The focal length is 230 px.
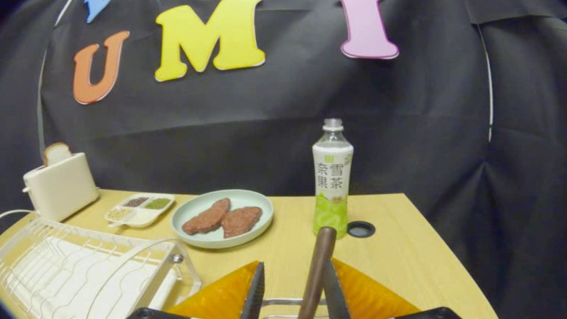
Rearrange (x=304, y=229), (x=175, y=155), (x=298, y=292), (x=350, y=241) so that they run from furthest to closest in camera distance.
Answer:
1. (x=175, y=155)
2. (x=304, y=229)
3. (x=350, y=241)
4. (x=298, y=292)

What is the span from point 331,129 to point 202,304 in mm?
267

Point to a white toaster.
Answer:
[60, 185]

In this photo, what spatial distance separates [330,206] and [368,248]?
0.349ft

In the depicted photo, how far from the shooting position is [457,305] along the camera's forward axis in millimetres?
158

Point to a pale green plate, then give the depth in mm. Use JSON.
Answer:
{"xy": [216, 240], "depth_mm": 318}

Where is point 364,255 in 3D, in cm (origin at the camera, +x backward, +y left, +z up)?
(-30.8, -12.2, -16.7)

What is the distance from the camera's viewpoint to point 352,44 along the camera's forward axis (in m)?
0.500

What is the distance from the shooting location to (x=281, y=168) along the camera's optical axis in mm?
600

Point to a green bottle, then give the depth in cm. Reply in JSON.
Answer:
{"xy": [331, 185], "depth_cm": 31.3}

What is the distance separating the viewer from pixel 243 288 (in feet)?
0.340

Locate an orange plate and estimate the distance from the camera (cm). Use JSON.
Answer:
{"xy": [215, 299], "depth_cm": 8.9}

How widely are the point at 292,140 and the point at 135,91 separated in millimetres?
522

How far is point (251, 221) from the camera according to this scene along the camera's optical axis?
38.2cm

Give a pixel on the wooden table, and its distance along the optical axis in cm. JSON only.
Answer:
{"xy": [404, 246], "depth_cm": 31.5}

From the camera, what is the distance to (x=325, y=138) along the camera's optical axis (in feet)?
0.996

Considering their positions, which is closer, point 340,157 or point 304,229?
point 340,157

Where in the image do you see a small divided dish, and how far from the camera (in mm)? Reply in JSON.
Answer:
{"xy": [141, 209], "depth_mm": 455}

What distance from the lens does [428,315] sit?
0.177 feet

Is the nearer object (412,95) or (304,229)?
(304,229)

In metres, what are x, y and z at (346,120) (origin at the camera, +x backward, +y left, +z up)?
(-0.555, -0.156, 0.112)

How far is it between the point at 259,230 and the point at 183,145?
393 mm

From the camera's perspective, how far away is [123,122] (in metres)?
0.597
